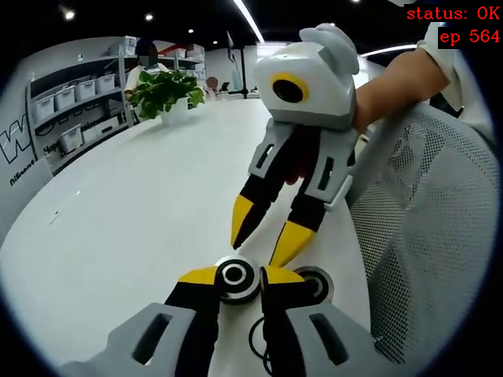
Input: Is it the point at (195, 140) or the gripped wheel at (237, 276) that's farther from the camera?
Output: The point at (195, 140).
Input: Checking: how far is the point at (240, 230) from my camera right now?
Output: 14.5 centimeters.
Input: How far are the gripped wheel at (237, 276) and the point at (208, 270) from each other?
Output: 2.8 centimeters.
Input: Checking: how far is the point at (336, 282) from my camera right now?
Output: 12.0 centimeters.
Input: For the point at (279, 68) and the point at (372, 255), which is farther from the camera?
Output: The point at (372, 255).
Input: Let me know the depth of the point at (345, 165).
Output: 10.5 centimeters.
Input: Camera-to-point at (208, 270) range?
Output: 10.0 centimeters.
